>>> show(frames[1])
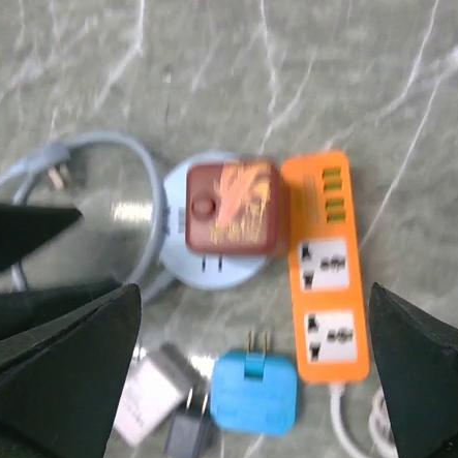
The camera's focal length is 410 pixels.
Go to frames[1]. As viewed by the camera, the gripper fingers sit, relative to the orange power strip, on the left.
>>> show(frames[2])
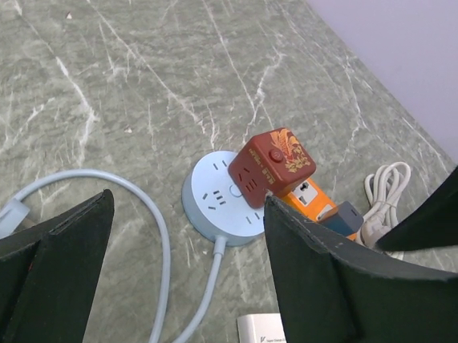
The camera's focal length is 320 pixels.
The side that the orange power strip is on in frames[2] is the right.
